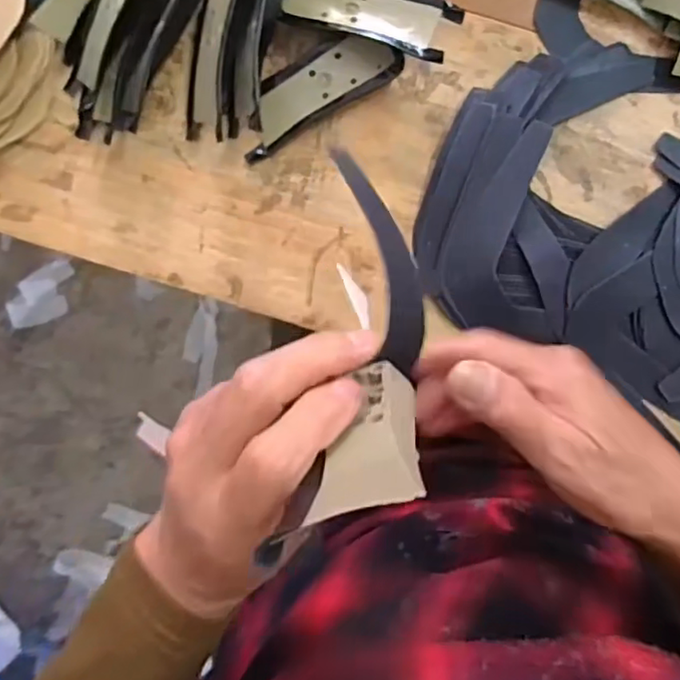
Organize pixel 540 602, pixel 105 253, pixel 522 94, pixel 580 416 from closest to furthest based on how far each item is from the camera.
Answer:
pixel 580 416 < pixel 540 602 < pixel 522 94 < pixel 105 253

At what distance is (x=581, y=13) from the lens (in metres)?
0.367

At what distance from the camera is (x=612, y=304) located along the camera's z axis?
14.66 inches

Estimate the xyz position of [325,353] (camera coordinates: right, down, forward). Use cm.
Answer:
(-0.4, 0.2, 22.2)

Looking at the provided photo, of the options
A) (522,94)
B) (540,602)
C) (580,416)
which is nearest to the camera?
(580,416)

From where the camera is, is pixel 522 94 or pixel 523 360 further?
pixel 522 94

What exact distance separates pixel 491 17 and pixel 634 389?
10.40 inches

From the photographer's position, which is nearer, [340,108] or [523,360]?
[523,360]

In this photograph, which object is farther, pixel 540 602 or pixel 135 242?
pixel 135 242

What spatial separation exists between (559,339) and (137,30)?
32.6cm

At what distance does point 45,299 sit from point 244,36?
911 mm

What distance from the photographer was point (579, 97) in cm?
36.5

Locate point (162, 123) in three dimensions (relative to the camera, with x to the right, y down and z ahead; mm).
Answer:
(-115, -145, 396)

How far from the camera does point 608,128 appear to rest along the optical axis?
37.4cm

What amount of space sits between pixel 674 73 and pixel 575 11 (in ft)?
0.257

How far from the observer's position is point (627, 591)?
350 mm

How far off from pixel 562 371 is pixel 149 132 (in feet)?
0.975

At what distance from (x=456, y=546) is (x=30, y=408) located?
0.962m

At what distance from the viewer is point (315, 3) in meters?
0.358

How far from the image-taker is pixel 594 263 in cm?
36.9

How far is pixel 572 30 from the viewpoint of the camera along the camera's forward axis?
36.6 centimetres

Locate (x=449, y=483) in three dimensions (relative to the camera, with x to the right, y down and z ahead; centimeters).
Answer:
(8.4, 10.0, 47.2)

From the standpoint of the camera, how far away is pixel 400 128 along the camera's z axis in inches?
15.10
